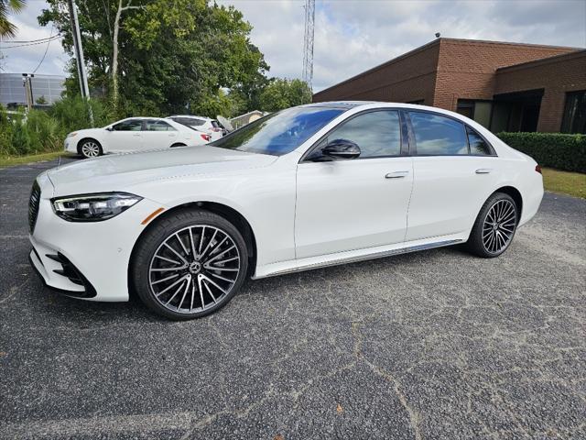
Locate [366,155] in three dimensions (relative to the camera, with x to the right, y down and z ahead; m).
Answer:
(0.63, -0.55, 3.25)

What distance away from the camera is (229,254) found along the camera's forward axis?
9.05ft

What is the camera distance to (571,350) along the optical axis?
2.48 metres

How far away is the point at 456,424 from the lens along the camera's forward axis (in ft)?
6.07

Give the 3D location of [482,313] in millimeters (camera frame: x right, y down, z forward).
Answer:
(1470, 719, 2943)

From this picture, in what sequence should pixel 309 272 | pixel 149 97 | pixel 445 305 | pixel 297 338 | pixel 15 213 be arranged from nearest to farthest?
pixel 297 338 → pixel 445 305 → pixel 309 272 → pixel 15 213 → pixel 149 97

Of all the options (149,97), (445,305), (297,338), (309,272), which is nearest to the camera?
(297,338)

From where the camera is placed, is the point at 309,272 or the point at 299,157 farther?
the point at 309,272

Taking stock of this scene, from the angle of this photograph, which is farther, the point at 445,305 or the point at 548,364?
the point at 445,305

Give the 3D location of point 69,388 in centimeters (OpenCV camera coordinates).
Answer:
(-118, 88, 200)

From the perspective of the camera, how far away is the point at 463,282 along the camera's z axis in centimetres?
350

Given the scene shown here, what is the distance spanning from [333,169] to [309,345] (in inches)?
52.6

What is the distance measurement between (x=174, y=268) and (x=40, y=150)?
13906 millimetres

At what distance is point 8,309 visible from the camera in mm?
2732

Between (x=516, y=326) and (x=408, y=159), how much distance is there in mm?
1576

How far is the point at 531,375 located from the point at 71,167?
11.3 ft

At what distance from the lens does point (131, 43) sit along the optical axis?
22641mm

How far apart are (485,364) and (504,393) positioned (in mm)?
254

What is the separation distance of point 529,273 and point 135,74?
24500mm

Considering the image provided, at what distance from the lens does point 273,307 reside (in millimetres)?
2943

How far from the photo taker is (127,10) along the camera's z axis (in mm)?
20406

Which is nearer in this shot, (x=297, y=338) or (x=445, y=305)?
(x=297, y=338)

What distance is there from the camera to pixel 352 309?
2934 mm
